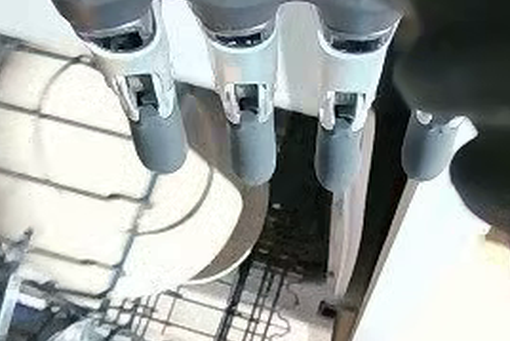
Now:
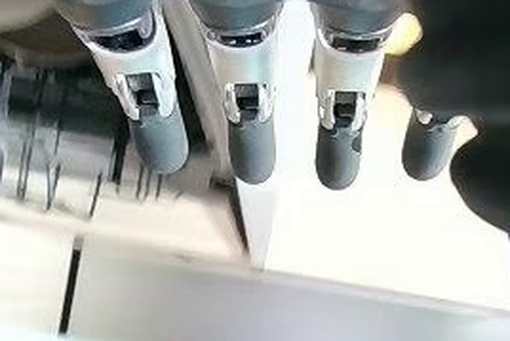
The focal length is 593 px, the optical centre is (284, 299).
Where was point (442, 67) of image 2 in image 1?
on the gripper
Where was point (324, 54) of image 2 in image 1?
on the gripper
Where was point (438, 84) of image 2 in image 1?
on the gripper
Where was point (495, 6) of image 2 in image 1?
on the gripper
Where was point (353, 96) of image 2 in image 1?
on the gripper
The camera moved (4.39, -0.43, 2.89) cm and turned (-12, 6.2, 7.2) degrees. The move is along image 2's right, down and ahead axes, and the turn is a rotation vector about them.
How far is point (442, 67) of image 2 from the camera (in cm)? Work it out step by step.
Same point in image 1: it moves with the camera, so can't triangulate
Estimated depth ≈ 6.1 cm
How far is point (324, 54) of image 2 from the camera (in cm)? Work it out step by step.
Same point in image 1: it moves with the camera, so can't triangulate
Estimated depth ≈ 14.6 cm
